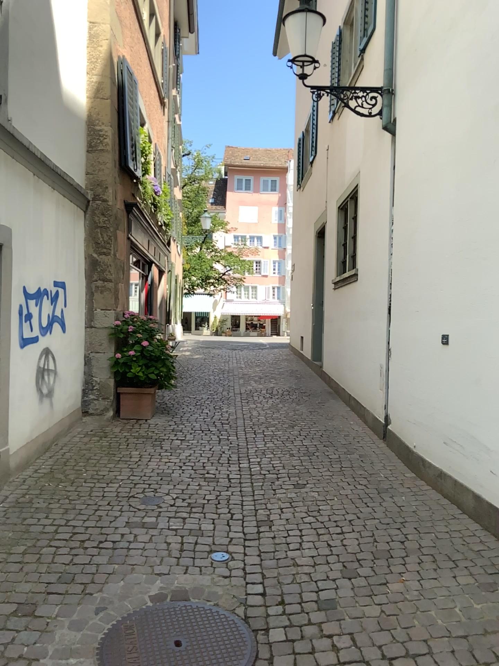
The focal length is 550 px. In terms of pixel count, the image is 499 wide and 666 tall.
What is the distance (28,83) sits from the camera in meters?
4.83

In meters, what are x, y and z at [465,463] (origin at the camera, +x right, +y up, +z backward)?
(1.51, -0.93, -3.90)

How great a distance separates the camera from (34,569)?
123 inches

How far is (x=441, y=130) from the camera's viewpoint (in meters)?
4.43

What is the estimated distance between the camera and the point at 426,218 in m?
4.72

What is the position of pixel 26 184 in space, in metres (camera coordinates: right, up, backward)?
(-1.94, 1.26, -4.77)

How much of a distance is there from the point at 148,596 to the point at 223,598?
400 millimetres

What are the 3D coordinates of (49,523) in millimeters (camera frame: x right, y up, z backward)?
(-1350, -1286, -3713)

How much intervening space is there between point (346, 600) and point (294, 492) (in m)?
1.56

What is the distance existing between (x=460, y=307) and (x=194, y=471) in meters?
2.61

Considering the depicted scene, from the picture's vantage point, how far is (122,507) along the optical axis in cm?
403

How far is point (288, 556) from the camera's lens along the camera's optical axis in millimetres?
3367

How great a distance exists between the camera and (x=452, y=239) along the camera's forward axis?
4215 millimetres

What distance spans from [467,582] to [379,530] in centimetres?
76

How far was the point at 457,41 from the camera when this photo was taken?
164 inches

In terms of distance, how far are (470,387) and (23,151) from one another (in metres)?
3.97

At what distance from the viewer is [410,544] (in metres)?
3.46

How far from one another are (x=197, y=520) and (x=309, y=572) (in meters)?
1.00
